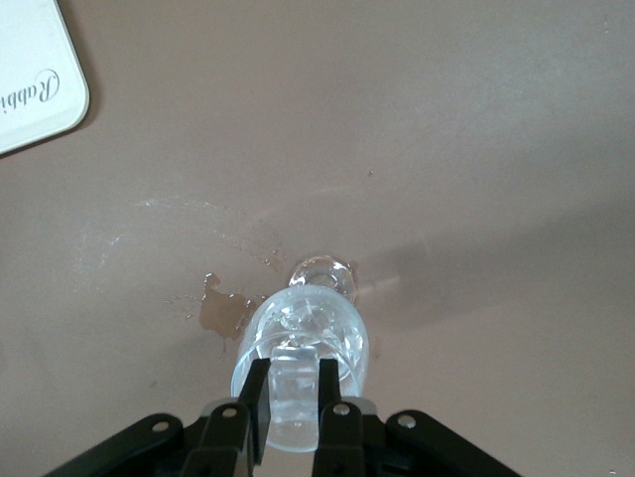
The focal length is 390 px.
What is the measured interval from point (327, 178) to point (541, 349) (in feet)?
0.88

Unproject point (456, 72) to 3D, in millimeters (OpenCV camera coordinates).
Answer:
(125, -153, 347)

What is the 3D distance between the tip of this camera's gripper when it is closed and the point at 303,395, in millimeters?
22

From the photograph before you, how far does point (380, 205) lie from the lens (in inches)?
14.47

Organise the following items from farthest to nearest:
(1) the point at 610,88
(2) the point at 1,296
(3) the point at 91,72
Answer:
(2) the point at 1,296 > (3) the point at 91,72 > (1) the point at 610,88

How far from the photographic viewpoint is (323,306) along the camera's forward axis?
181 mm

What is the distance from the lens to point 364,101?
0.36 m

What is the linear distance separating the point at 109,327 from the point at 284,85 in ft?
1.01

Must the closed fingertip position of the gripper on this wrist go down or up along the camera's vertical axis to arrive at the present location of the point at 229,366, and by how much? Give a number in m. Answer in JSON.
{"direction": "down", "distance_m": 0.072}

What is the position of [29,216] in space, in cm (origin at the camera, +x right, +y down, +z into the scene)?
(-30.2, -2.5, 39.6)

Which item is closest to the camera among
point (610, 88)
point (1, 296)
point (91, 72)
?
point (610, 88)

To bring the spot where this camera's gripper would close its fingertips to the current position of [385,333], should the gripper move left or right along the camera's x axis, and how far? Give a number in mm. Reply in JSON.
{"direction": "right", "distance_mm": 76}

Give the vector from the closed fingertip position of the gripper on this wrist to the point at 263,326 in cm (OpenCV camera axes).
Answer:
(-1.6, -1.9, 1.9)

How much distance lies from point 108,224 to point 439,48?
0.36 metres

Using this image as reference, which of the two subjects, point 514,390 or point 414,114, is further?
point 514,390

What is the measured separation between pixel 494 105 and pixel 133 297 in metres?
0.40

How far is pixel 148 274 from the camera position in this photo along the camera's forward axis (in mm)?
394

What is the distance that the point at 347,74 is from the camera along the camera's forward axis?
354mm

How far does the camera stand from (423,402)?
15.35 inches

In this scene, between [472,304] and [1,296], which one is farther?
[1,296]

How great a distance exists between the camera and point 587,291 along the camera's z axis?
0.36 metres

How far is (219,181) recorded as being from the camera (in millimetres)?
376

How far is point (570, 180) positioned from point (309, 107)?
25.1 centimetres

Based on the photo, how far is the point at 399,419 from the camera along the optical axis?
0.11 meters

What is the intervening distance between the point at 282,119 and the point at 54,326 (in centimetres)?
32.9

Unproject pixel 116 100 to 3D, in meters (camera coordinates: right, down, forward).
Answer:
(-0.199, -0.136, 0.373)

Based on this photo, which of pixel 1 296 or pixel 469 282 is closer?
pixel 469 282
